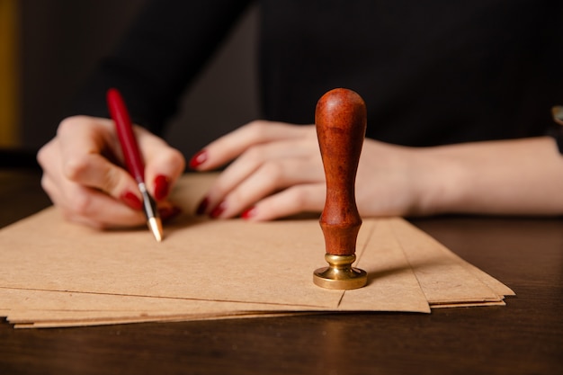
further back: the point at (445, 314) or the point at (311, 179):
The point at (311, 179)
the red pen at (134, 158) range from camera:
58.5 cm
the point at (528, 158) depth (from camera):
64.6 cm
